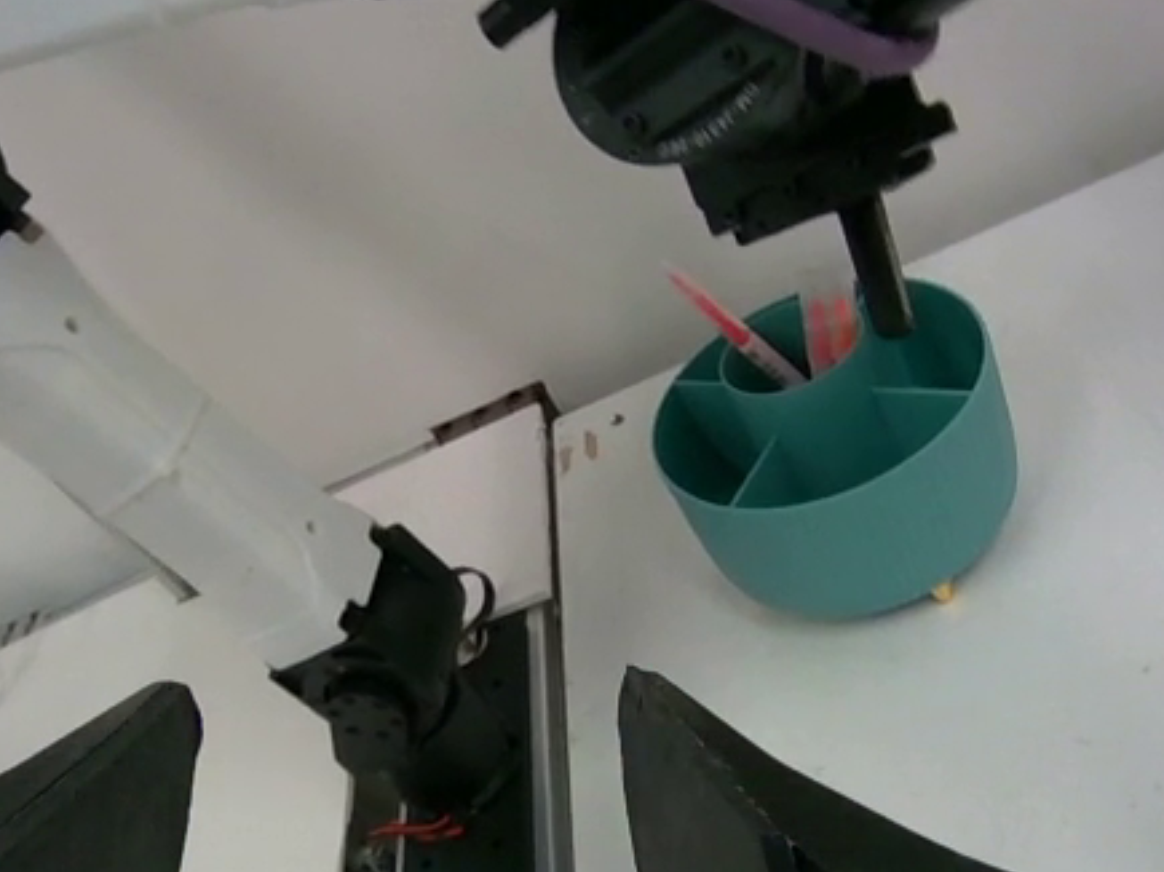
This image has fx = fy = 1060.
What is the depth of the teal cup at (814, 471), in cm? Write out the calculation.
True size ≈ 13.7 cm
Edge pixels: (683, 511), (1008, 413)
Apparent size = √((1008 - 683)² + (511 - 413)²) = 339 px
Distance = focal length × true size / apparent size = 1060 × 13.7 / 339 = 42.8 cm
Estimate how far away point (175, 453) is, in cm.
40.0
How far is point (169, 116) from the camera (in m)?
0.644
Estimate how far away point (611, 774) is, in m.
0.505
